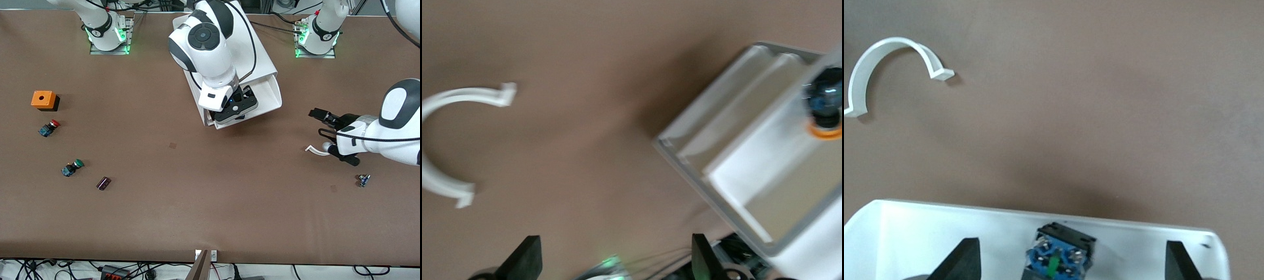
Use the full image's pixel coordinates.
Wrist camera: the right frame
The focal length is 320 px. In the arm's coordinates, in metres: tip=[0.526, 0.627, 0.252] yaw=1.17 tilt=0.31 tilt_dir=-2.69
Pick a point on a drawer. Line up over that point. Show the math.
Drawer: at (923, 241)
Going straight down, the gripper lands at: (1095, 227)
Offset right in the picture ≈ -0.138 m
Offset up in the picture ≈ -0.015 m
Picture right, in the arm's axes = (cos(yaw), sin(yaw)) = (cos(1.17), sin(1.17)) = (0.390, 0.921)
Picture up, in the arm's axes = (-sin(yaw), cos(yaw)) = (-0.921, 0.390)
Move = offset right · picture right + offset up · picture up = -0.138 · (0.390, 0.921) + (-0.015) · (-0.921, 0.390) = (-0.040, -0.133) m
Goal = tip + move = (0.526, 0.627) + (-0.040, -0.133) = (0.486, 0.494) m
Length of the move = √((-0.040)² + (-0.133)²) = 0.139 m
Lined up before moving (within 0.02 m)? 0.139 ≥ 0.02, so no
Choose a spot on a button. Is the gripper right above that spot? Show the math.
Button: at (1070, 255)
Going straight down, the gripper lands at: (1095, 227)
Offset right in the picture ≈ -0.011 m
Offset up in the picture ≈ -0.011 m
Picture right, in the arm's axes = (cos(yaw), sin(yaw)) = (cos(1.17), sin(1.17)) = (0.390, 0.921)
Picture up, in the arm's axes = (-sin(yaw), cos(yaw)) = (-0.921, 0.390)
Move = offset right · picture right + offset up · picture up = -0.011 · (0.390, 0.921) + (-0.011) · (-0.921, 0.390) = (0.006, -0.014) m
Goal = tip + move = (0.526, 0.627) + (0.006, -0.014) = (0.532, 0.613) m
Length of the move = √(0.006² + (-0.014)²) = 0.015 m
Lined up (within 0.02 m)? 0.015 < 0.02, so yes
